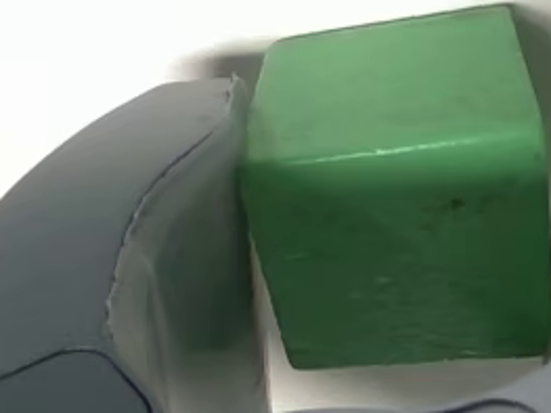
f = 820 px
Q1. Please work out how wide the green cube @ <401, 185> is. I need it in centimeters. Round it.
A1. 4 centimeters

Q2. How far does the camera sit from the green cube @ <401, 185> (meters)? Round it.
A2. 0.11 meters

